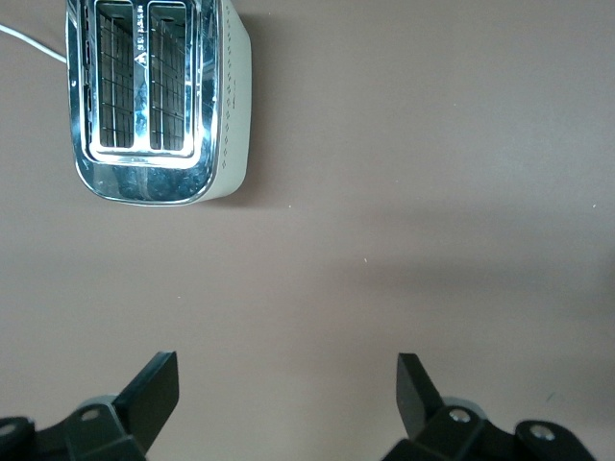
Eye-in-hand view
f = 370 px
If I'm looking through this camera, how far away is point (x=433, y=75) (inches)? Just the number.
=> 20.5
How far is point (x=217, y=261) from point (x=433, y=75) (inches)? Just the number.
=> 16.5
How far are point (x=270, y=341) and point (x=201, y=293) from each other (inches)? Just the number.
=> 5.3
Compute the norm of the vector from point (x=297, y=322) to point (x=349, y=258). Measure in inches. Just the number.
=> 5.1
